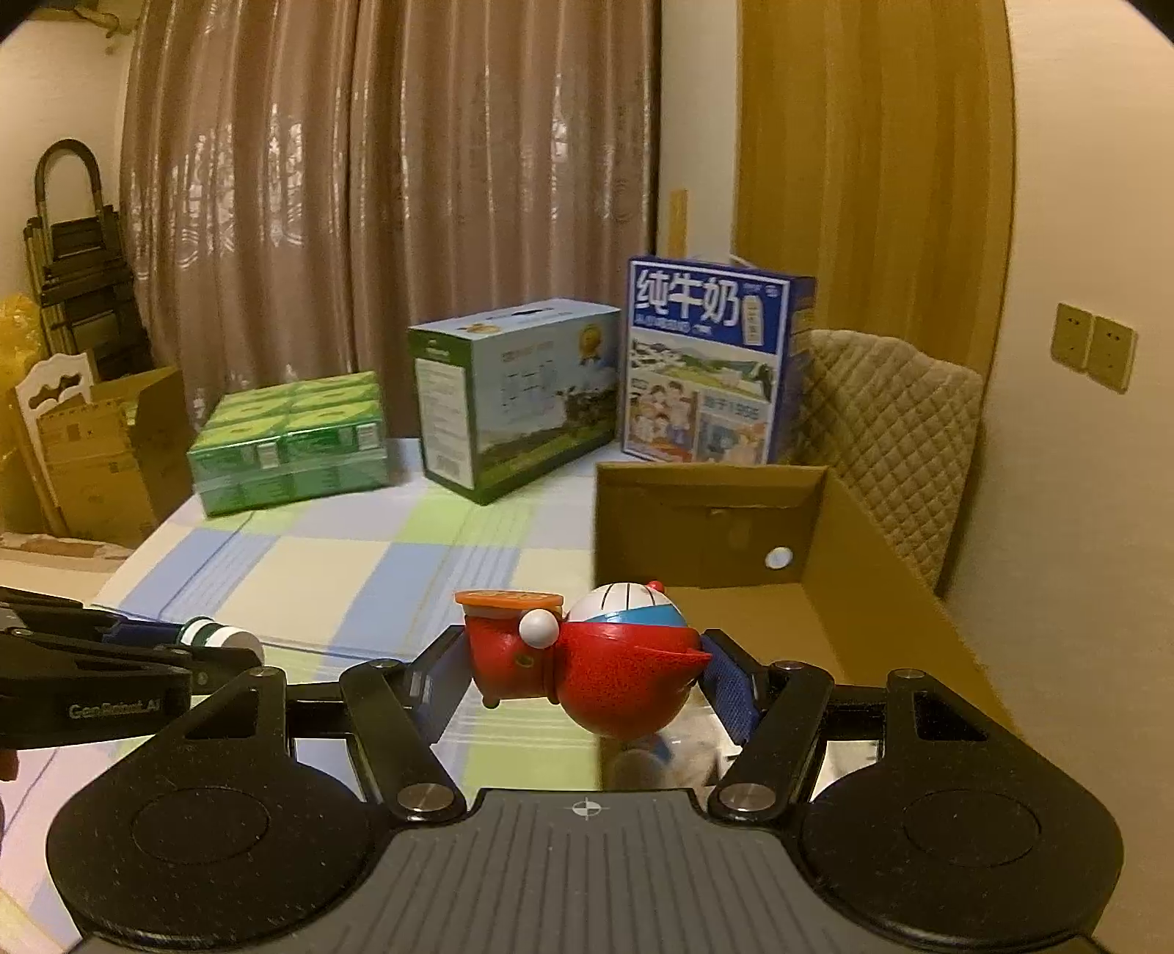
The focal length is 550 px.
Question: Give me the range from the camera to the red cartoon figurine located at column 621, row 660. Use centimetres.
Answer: Roughly 12.0cm from the viewpoint.

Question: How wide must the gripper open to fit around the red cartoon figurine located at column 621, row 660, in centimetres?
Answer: The red cartoon figurine located at column 621, row 660: about 3.2cm.

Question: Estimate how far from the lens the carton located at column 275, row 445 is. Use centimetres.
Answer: Close to 59.4cm.

